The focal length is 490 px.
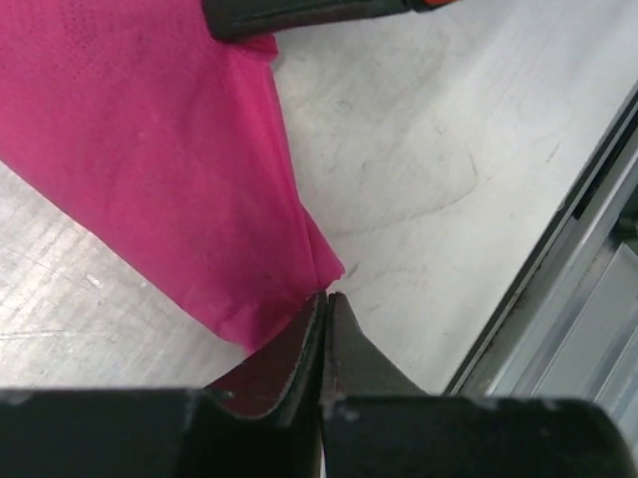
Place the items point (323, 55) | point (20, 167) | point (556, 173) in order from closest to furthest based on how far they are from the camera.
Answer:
point (20, 167) < point (323, 55) < point (556, 173)

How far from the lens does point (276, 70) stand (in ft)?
0.542

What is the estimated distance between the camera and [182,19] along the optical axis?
0.150 meters

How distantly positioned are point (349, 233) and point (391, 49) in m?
0.068

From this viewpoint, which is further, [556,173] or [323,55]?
[556,173]

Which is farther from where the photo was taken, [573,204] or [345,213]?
[573,204]

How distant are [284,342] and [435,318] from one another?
93mm

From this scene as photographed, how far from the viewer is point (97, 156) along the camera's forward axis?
0.145 meters

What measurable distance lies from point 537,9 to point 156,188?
162mm

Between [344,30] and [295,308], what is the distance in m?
0.097

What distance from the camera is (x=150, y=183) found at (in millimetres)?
150

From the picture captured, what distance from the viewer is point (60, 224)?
0.149 m

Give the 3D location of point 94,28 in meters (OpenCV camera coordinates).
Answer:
(-0.064, -0.060, 0.143)

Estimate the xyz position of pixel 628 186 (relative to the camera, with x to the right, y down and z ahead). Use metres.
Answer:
(0.134, -0.023, 0.203)

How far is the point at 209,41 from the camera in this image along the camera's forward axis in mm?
153

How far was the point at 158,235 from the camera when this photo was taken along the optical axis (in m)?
0.152

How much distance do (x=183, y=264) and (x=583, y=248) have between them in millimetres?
161

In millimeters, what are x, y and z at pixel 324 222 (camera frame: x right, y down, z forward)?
(2, -6, 169)

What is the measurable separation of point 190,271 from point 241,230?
20mm

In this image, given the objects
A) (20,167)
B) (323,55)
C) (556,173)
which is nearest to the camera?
(20,167)

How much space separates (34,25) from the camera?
13.8 cm

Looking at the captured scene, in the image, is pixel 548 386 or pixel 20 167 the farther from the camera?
pixel 548 386

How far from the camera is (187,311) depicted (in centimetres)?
15.6
